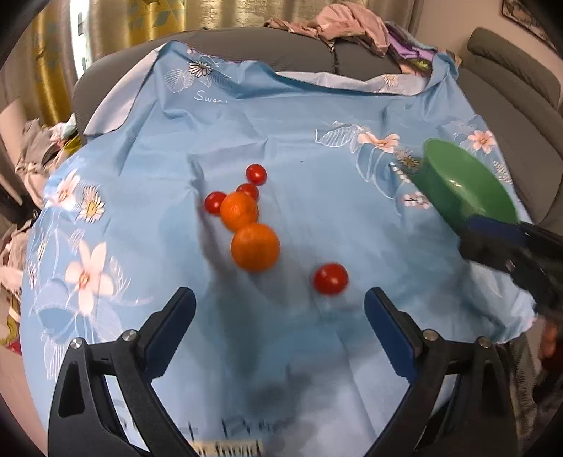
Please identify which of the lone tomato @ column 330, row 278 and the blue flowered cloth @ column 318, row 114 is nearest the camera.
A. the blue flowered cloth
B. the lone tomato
B
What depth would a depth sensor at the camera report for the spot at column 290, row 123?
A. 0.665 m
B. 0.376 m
B
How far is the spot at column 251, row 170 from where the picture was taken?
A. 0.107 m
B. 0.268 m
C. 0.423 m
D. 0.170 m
B
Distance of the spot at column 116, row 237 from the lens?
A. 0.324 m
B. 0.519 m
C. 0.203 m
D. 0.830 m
C
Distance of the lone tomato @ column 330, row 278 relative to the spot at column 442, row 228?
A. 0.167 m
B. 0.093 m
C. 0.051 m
A
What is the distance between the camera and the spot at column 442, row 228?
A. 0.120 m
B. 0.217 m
B
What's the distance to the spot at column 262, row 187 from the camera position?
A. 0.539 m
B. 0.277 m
B
